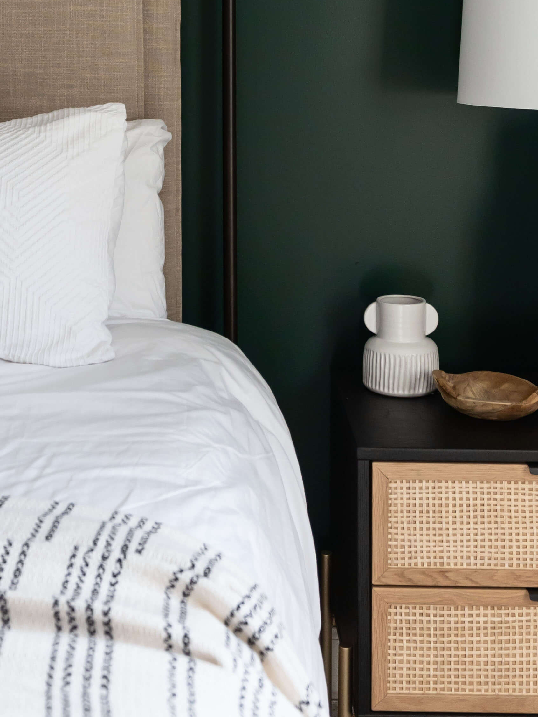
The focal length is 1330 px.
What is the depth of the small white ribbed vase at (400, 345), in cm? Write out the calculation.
Opposite edges: (400, 294), (400, 397)
Physical size ~ 19.7 cm
Size in the image = 397 - 294 = 103 px
Distance from the camera = focal length * physical size / size in the image = 1330 * 19.7 / 103 = 254.4 cm
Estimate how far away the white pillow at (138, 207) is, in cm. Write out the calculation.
Opposite edges: (142, 119), (138, 319)
Physical size ~ 37.2 cm
Size in the image = sqrt((142 - 138)**2 + (319 - 119)**2) = 200 px
Distance from the camera = focal length * physical size / size in the image = 1330 * 37.2 / 200 = 247.4 cm
